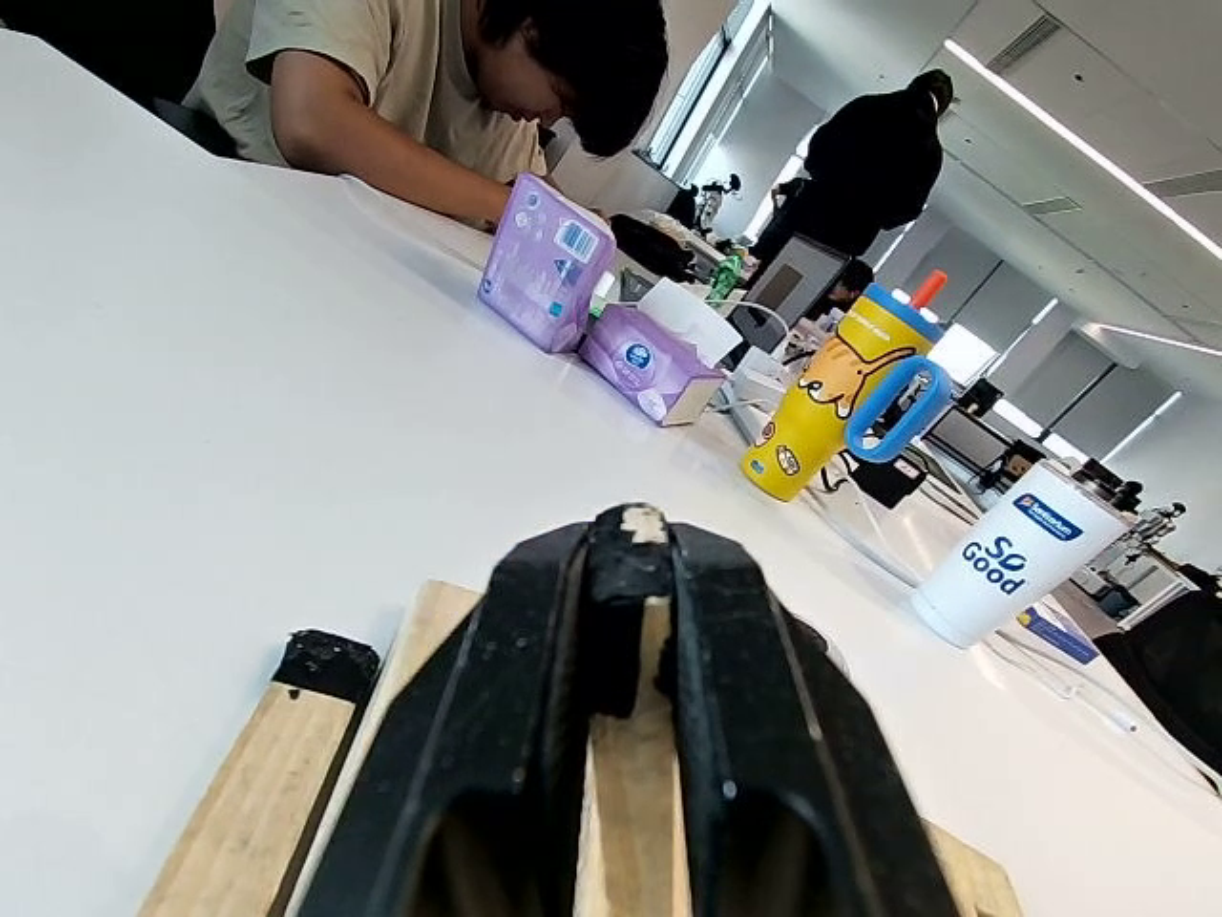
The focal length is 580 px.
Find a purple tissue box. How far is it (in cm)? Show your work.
Position in the image: (548, 258)
Edges: (520, 330), (571, 202)
Size in the image = √((571 − 520)² + (330 − 202)²) = 138 px
Real size ≈ 11.9 cm
Distance = focal length × real size ÷ size in the image = 580 × 11.9 ÷ 138 = 50.0 cm
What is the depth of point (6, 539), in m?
0.162
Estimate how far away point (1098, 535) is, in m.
0.464
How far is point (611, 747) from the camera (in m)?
0.083
